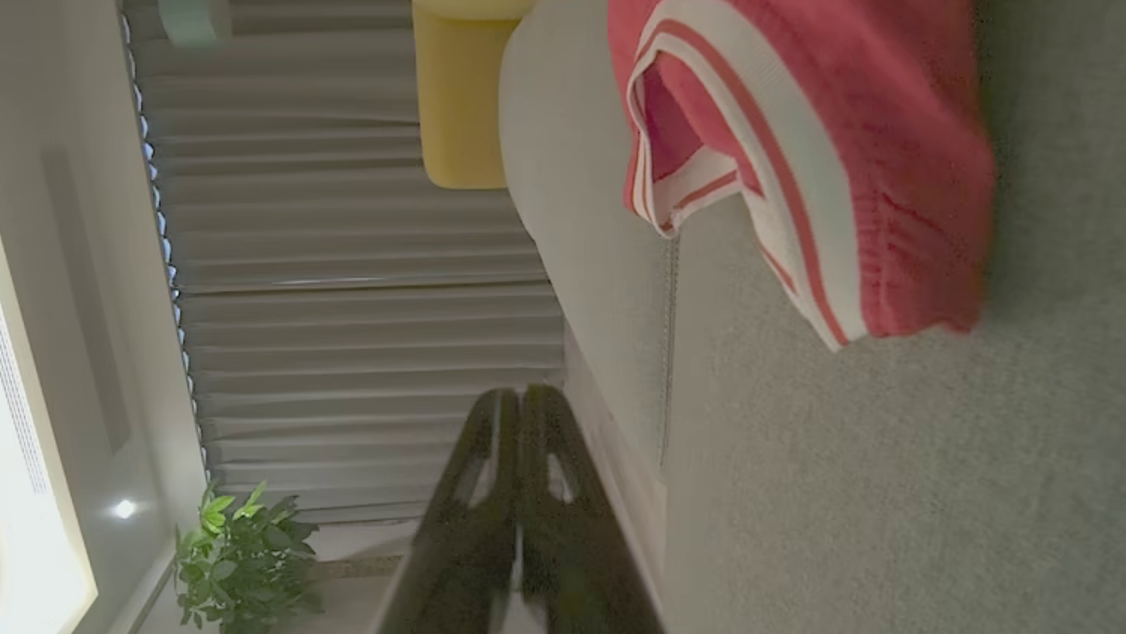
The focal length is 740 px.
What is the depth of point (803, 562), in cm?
24.5
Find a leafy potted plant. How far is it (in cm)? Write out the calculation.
Pixel: (242, 568)
Edge pixels: (177, 585), (314, 571)
Apparent size = sqrt((314 - 177)^2 + (585 - 571)^2) = 138 px
Physical size: about 63.3 cm
Distance from the camera = focal length * physical size / apparent size = 740 * 63.3 / 138 = 339.4 cm
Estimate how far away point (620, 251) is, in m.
0.665
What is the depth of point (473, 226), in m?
3.844
